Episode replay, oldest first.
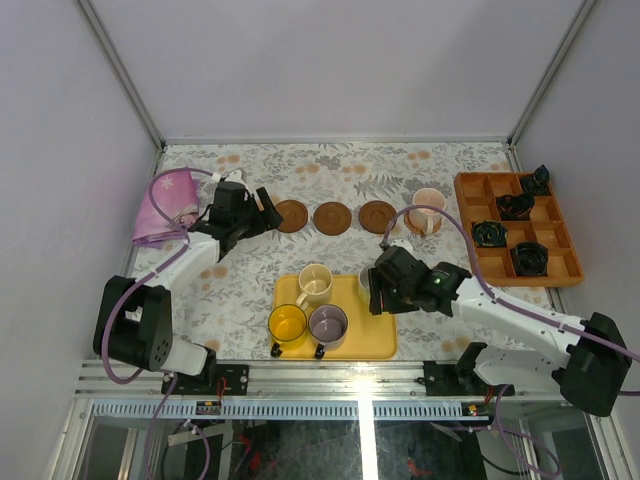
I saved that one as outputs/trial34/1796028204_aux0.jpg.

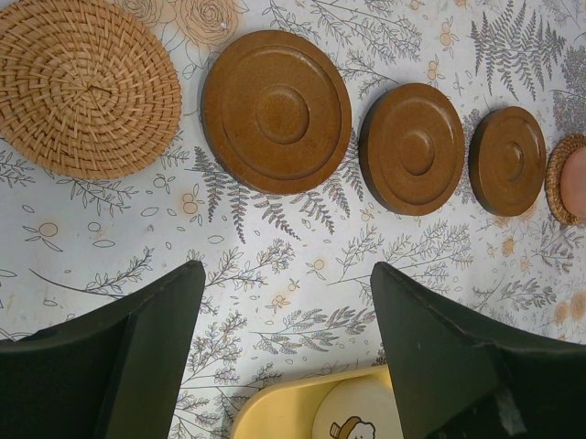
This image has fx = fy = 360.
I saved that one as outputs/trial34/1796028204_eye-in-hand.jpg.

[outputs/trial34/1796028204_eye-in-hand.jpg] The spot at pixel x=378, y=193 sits 282 millimetres from the camera.
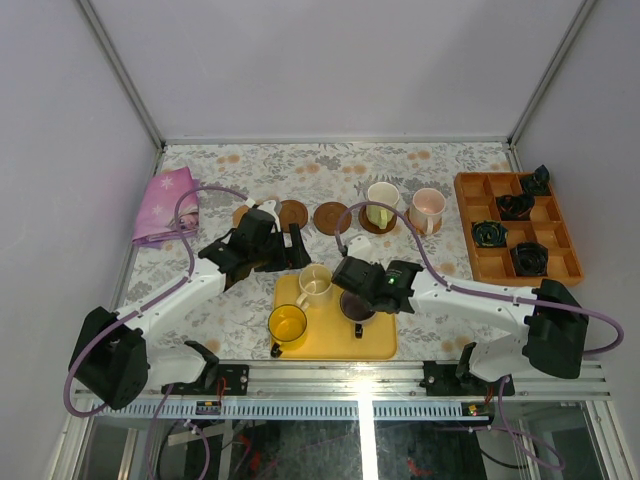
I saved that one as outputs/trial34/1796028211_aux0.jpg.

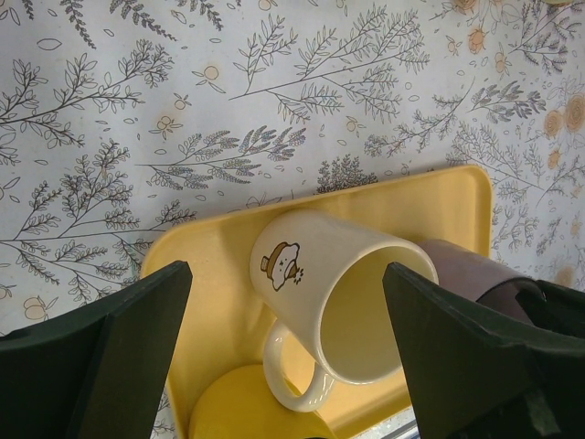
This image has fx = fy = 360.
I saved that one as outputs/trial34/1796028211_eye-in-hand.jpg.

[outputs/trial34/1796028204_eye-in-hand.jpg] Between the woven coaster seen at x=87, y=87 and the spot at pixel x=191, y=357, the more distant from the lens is the spot at pixel x=191, y=357.
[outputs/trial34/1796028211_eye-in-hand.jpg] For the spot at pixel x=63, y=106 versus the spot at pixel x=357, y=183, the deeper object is the spot at pixel x=357, y=183.
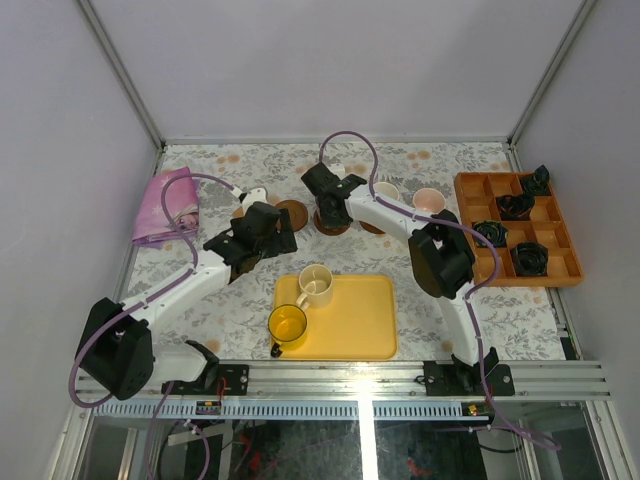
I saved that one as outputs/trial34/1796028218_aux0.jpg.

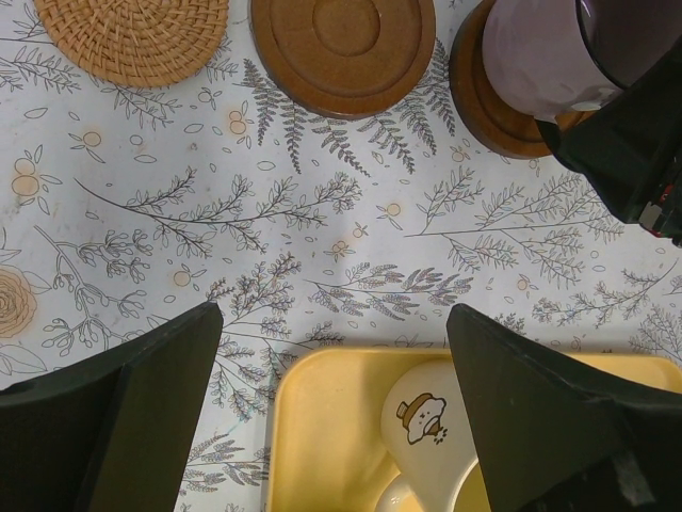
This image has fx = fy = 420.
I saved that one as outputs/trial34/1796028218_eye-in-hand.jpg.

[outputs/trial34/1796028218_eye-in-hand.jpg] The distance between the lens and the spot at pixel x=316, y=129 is 249 millimetres.
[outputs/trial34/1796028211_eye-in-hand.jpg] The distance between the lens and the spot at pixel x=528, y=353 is 59 millimetres.
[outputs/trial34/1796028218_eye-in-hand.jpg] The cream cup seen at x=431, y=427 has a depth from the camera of 211 millimetres.
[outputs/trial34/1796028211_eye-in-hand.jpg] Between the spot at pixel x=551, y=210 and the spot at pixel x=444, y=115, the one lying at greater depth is the spot at pixel x=551, y=210.
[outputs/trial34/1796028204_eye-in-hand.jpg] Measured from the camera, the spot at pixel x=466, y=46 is 326 millimetres away.
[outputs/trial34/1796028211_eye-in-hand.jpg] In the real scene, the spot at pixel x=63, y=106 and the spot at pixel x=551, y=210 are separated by 469 millimetres, point to point.
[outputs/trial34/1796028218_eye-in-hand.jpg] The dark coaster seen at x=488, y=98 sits 259 millimetres from the camera.
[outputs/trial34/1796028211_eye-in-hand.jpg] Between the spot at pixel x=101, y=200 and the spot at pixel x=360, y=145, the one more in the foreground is the spot at pixel x=101, y=200.
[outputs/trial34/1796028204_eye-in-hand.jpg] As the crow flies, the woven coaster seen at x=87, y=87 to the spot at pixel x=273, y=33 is 118 millimetres.
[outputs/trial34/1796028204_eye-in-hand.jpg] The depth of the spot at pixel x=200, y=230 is 232 millimetres.
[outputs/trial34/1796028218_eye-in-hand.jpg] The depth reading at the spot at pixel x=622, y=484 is 62 millimetres.
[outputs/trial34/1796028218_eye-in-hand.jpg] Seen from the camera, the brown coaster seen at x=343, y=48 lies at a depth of 242 millimetres.
